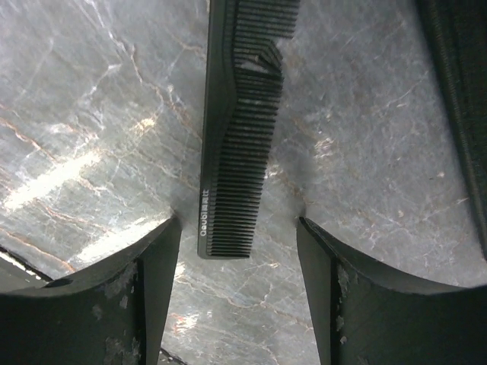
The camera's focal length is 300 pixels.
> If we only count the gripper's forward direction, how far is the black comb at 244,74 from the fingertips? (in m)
0.017 m.
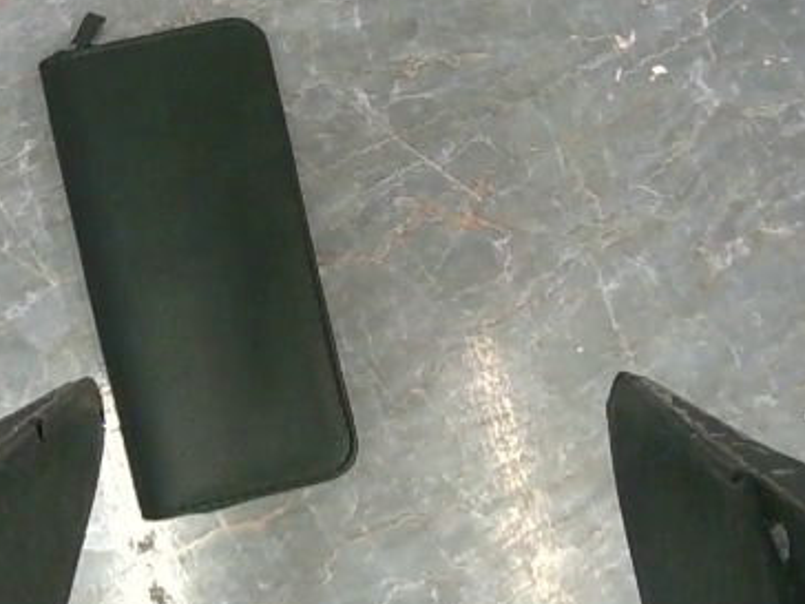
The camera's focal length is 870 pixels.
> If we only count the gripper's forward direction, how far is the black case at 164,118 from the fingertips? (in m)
0.236 m.
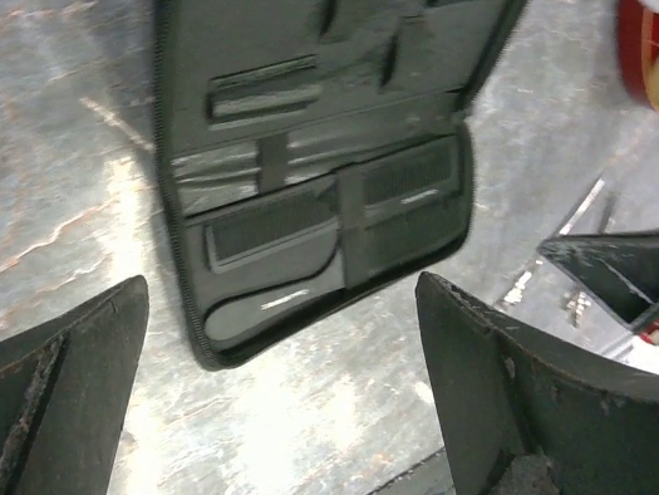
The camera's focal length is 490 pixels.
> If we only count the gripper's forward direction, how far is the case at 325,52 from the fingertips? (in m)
0.126 m.
